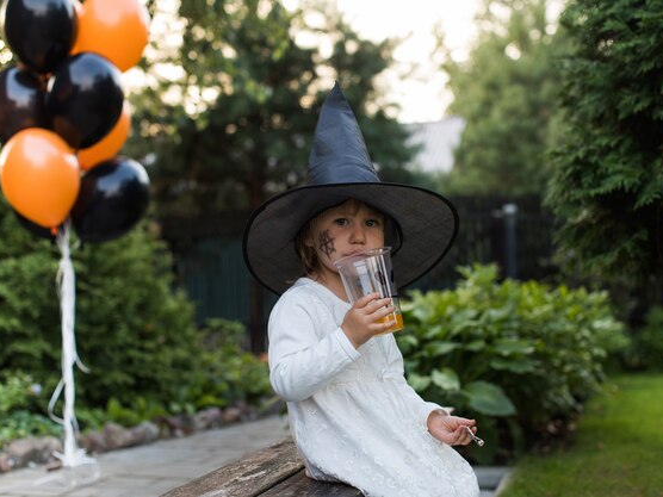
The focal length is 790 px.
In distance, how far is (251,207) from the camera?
44.6 feet

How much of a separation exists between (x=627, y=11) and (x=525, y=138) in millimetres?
17154

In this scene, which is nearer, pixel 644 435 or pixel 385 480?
pixel 385 480

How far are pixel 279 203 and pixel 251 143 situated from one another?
1225cm

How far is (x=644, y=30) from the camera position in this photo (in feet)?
9.39

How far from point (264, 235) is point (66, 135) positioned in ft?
8.42

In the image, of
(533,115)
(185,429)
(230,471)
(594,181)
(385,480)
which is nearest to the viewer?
(385,480)

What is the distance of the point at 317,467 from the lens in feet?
7.37

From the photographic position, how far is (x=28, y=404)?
5.68 m

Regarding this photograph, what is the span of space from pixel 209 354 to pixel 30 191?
11.8ft

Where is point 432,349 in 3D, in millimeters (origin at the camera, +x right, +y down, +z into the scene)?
(590, 594, 4618)

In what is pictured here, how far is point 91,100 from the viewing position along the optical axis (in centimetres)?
440

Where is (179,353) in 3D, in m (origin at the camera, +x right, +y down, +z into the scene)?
(-1.30, 0.89, 6.77)

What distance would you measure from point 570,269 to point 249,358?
498cm

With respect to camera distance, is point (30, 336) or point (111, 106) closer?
point (111, 106)

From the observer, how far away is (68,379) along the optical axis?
444 centimetres

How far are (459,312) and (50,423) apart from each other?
2.93m

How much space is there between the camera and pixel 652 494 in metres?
3.76

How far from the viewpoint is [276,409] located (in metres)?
7.65

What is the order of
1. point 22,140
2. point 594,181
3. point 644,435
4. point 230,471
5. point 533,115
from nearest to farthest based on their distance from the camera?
1. point 230,471
2. point 594,181
3. point 22,140
4. point 644,435
5. point 533,115

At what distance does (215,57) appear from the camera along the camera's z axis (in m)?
7.25

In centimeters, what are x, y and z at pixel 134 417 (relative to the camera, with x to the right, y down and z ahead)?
(-148, 127, 598)

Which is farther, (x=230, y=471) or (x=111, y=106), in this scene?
(x=111, y=106)
